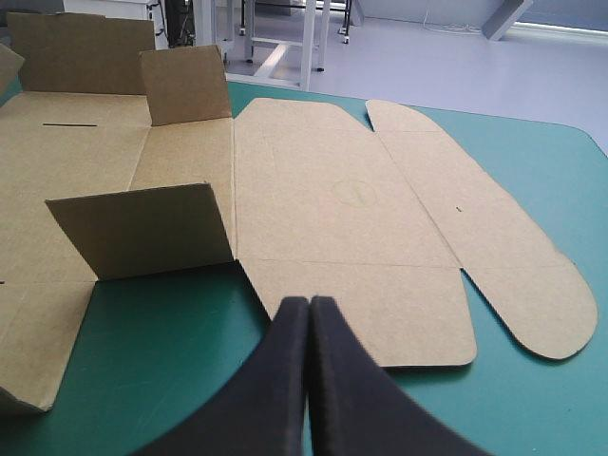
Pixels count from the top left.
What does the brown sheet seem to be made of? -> It seems to be made of cardboard.
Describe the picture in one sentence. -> A brown cardboard blank with some flaps folded up lies on a green surface, with a dark, blurry gripper part in the foreground.
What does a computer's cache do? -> It keeps often-used data close at hand so it can be reached faster.
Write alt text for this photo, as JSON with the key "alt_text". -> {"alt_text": "A partly folded brown cardboard box blank lying on a green surface, with a dark gripper part in front."}
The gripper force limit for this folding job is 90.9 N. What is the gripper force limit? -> The gripper force limit is 90.9 N.
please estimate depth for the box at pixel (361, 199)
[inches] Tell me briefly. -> Roughly 18.0 inches.
